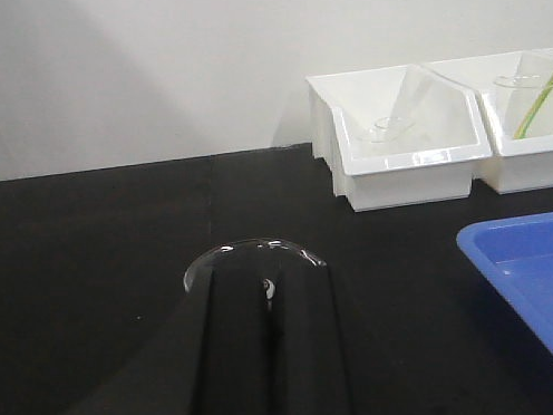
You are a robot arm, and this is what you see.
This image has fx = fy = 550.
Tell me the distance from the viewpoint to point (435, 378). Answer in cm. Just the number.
37.3
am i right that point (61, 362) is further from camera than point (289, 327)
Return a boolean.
true
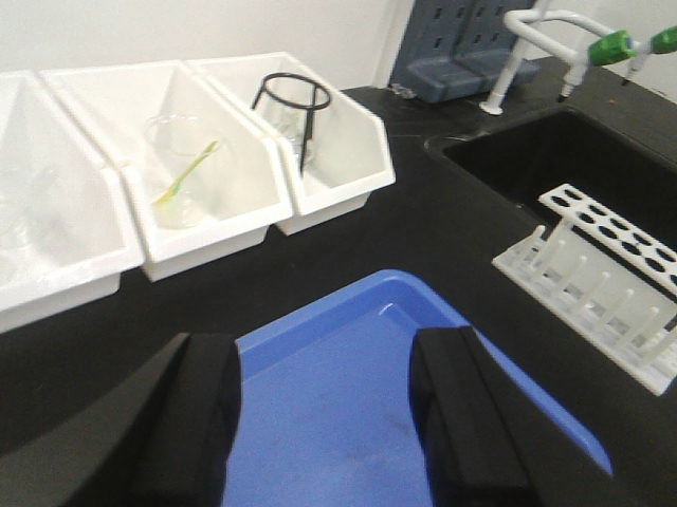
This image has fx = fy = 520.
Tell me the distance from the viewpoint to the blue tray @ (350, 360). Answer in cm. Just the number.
48.0
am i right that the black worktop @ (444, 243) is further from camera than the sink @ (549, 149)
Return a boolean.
false
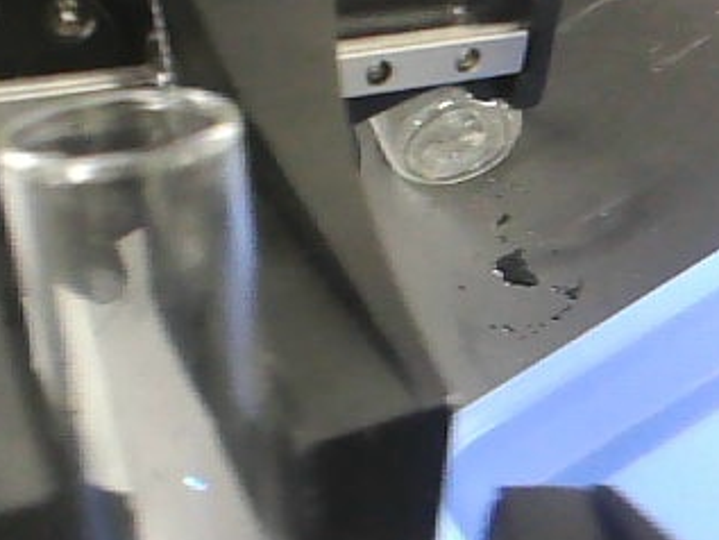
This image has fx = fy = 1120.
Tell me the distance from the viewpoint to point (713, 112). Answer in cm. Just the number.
50.3
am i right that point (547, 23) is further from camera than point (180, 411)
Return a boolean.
true
